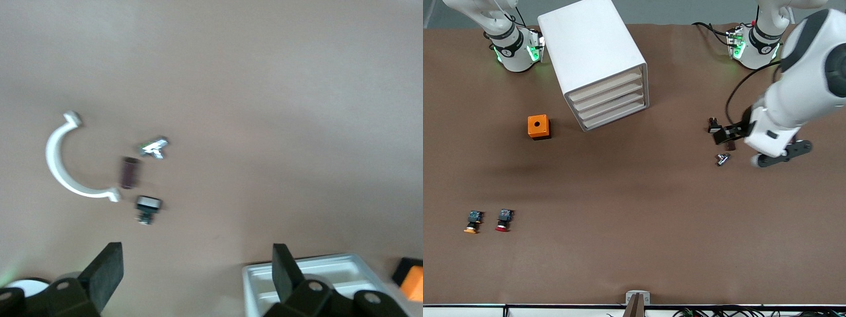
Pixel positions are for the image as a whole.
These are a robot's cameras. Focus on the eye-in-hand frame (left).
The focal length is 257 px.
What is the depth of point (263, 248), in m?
0.629
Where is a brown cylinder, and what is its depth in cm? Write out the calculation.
Position in the image: (129, 172)
Opposite edges: (126, 188), (132, 158)
Span in the image = √((132 - 126)² + (188 - 158)²) = 31 px
Actual span ≈ 6.4 cm
Distance from the camera = focal length · actual span / span in the image = 257 · 6.4 / 31 = 53.1 cm
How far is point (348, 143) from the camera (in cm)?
54.3
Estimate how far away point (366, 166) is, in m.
0.564
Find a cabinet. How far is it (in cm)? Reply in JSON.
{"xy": [338, 272], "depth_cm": 63.9}
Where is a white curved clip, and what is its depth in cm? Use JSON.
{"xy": [53, 157], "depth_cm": 50.9}
